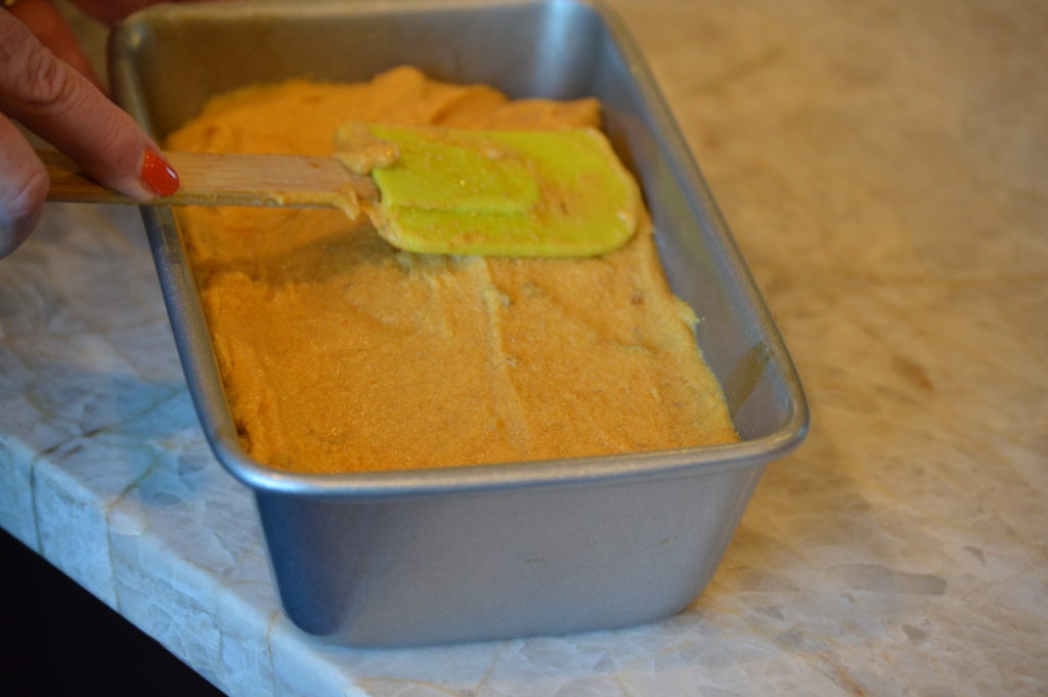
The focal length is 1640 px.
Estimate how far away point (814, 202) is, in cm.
49.5
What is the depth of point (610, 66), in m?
0.46
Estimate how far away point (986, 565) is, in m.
0.38
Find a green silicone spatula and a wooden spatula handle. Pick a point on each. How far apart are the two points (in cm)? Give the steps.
Green silicone spatula: at (427, 186), depth ≈ 39.9 cm
Wooden spatula handle: at (225, 182), depth ≈ 36.9 cm
Gap in the image plane ≈ 4.3 cm
Depth gap = 39.9 - 36.9 = 3.0 cm
Total distance = √(gap in the image plane² + depth gap²) = √(4.3² + 3.0²) = 5.2 cm
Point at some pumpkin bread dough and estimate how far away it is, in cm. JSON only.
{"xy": [431, 318], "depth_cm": 38.5}
